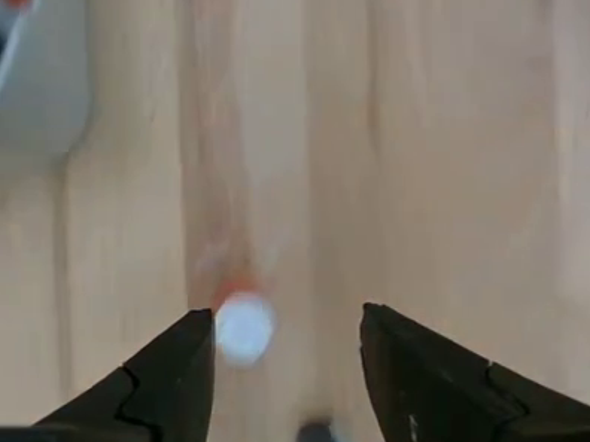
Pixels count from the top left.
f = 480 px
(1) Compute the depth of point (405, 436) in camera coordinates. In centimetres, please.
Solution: It's roughly 8.5 centimetres from the lens.
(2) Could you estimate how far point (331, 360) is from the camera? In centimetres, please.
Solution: 18.4 centimetres or so.
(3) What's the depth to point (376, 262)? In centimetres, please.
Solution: I'd say 18.6 centimetres.
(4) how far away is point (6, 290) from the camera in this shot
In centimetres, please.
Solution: Around 16.5 centimetres.
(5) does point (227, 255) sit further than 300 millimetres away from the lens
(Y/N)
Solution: N
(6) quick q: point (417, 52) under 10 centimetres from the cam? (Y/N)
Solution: N
